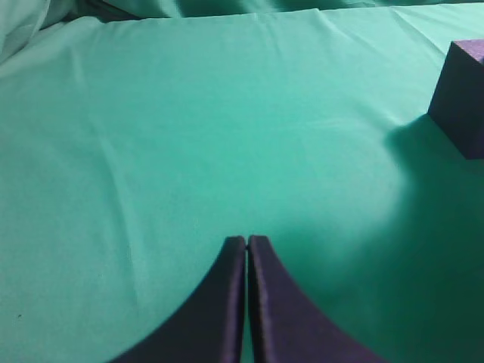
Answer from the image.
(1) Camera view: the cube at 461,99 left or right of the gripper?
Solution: Right.
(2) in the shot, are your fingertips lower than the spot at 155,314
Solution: No.
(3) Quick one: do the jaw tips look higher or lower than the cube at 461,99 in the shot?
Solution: Lower.
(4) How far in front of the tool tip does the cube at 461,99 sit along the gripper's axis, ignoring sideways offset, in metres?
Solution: 0.218 metres.
